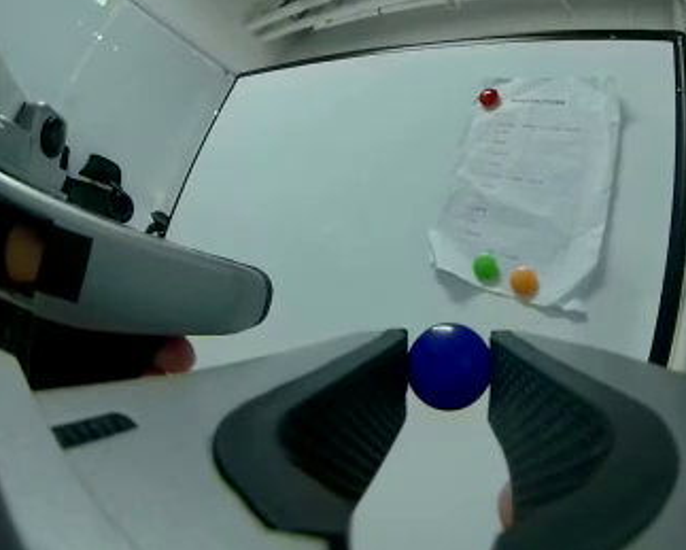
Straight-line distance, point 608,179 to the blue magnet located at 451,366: 31.0 cm.
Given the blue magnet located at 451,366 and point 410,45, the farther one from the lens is point 410,45.
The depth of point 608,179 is 25.9 cm.
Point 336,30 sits 229.3 cm from the camera.
